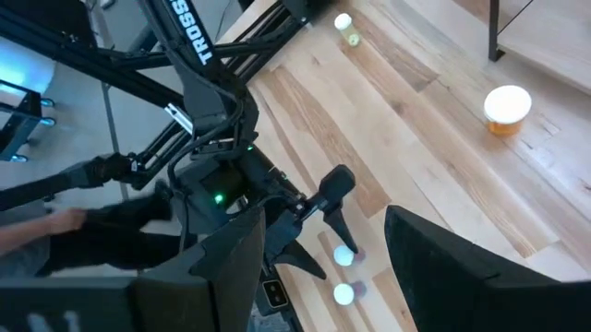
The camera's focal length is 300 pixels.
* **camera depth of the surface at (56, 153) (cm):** 289
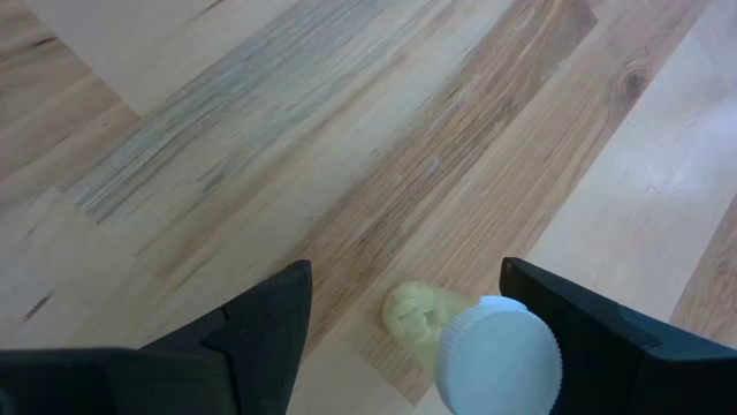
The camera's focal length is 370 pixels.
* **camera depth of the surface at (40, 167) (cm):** 10
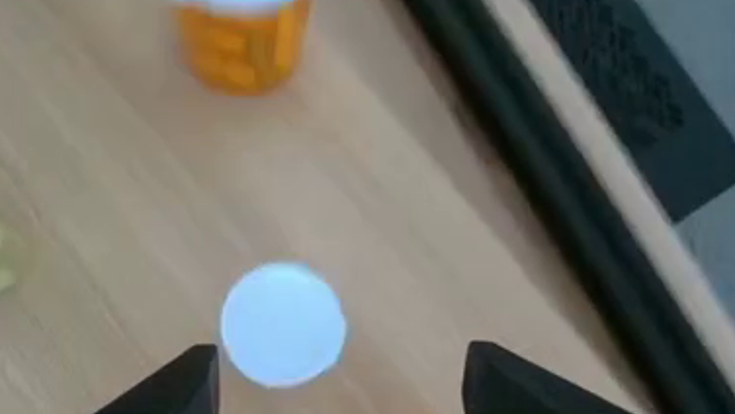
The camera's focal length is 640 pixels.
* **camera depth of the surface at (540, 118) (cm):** 25
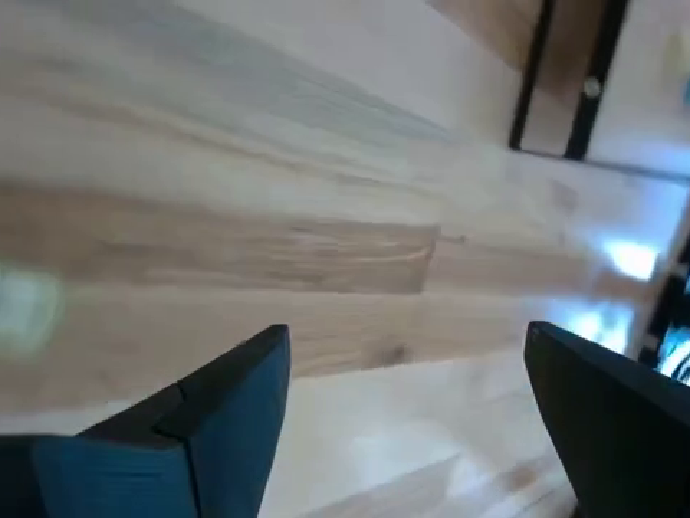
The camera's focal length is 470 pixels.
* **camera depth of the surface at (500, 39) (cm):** 23
